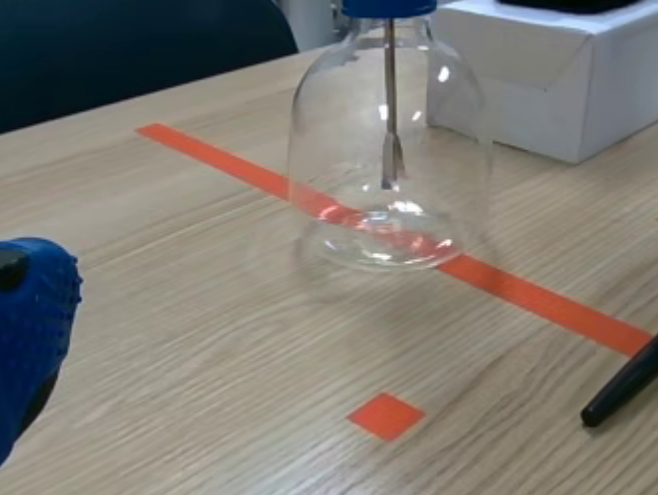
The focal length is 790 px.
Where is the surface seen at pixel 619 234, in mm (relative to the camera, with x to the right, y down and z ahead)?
(140, -6, 382)

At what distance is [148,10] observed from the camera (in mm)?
645

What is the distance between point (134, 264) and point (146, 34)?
1.083 ft

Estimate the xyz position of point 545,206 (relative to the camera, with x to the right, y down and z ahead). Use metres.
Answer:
(0.112, -0.021, 0.411)

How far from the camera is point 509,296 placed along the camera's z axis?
0.335 meters

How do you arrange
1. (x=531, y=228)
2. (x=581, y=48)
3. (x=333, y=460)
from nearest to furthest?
1. (x=333, y=460)
2. (x=531, y=228)
3. (x=581, y=48)

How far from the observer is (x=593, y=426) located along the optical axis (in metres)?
0.261

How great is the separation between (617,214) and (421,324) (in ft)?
0.476

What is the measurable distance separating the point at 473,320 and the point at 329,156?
9.2 cm

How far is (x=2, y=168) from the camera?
48.0 centimetres

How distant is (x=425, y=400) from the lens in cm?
27.5

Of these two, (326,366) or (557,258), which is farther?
(557,258)

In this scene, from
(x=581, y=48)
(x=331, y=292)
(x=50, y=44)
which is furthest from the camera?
(x=50, y=44)

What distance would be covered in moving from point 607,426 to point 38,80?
0.481 metres

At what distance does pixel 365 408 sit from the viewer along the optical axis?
273 millimetres

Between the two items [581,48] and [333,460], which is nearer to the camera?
[333,460]

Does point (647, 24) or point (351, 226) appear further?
point (647, 24)

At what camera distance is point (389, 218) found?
1.135 feet

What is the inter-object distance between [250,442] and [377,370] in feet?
0.192

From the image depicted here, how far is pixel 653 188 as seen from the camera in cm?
42.8

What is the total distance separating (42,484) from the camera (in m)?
0.243

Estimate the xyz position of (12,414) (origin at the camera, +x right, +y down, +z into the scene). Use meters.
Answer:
(-0.039, 0.021, 0.095)
